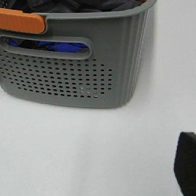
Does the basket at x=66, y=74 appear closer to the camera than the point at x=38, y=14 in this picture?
No

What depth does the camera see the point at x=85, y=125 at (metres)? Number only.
0.428

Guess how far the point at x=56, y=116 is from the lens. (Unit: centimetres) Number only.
43.9

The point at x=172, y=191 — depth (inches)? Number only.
14.5

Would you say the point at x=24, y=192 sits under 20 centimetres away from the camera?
No

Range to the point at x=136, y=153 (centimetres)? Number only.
39.9

